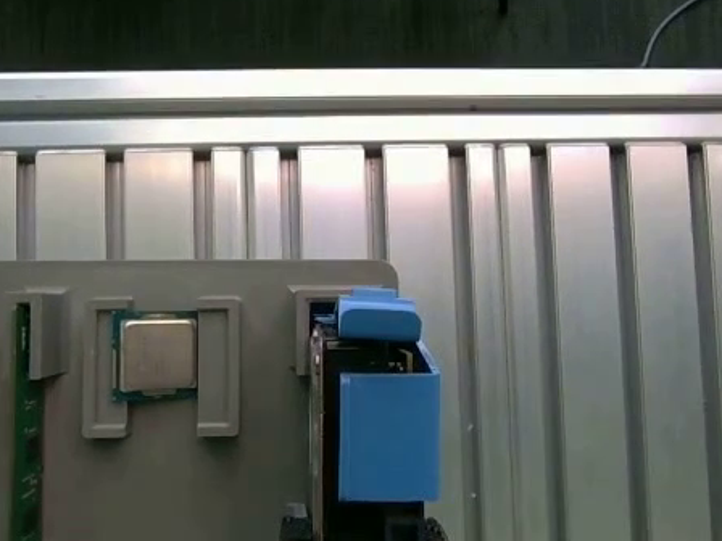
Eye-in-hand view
[request] Depth check: which is nearer the camera, the holder at (247, 519) or the disk at (389, 429)?
[reply] The disk.
[request] From the disk at (389, 429), how far is the square processor chip at (157, 353)?
[reply] Approx. 16.3 cm.
[request] How far back from the lens is the square processor chip at (157, 353)?
[reply] Approx. 26.3 cm.
[request] Distance of the green memory stick at (21, 470) from the lens?
[reply] Approx. 24.4 cm.
[request] Give me the depth of point (216, 33).
[reply] Approx. 109.5 cm.
